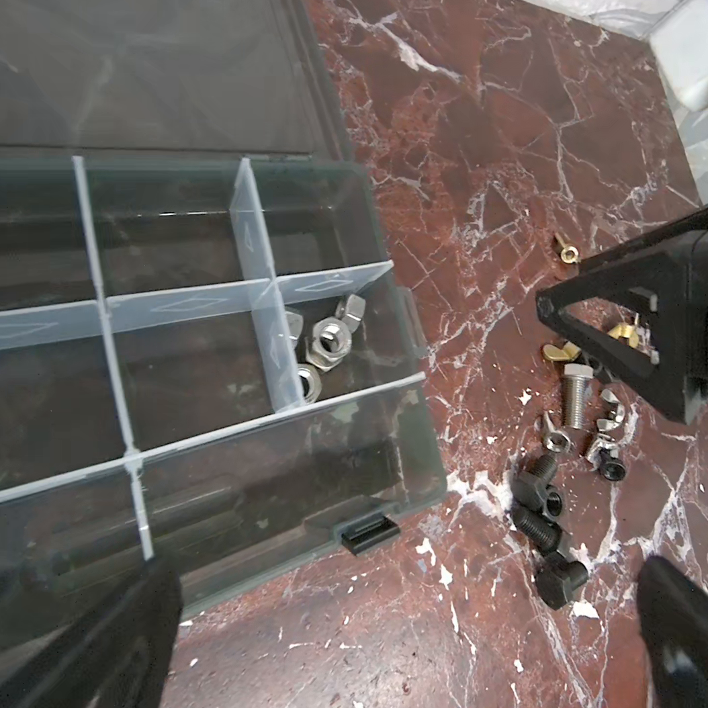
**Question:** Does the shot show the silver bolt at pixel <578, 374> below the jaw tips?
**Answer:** no

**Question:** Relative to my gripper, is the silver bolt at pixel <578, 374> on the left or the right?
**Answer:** right

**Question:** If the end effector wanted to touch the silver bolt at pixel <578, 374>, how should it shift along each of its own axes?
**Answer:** 14.3 cm to the right, 11.7 cm down and 26.0 cm forward

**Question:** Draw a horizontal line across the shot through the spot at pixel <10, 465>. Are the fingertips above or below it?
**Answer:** below

